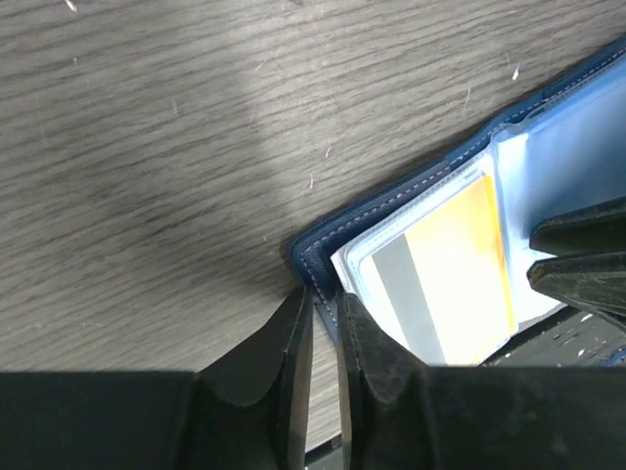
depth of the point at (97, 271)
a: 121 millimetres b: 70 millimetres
a
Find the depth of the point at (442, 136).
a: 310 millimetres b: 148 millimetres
b
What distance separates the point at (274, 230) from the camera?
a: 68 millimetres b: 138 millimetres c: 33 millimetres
b
